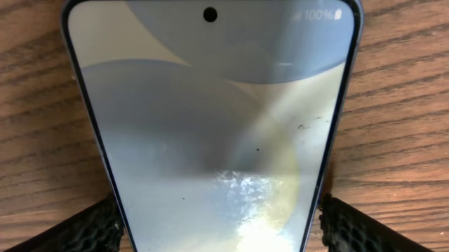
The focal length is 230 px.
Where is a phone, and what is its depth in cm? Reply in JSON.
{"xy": [212, 76], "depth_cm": 6.5}
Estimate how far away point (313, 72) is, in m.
0.066
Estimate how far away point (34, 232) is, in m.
0.104
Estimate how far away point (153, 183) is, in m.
0.083
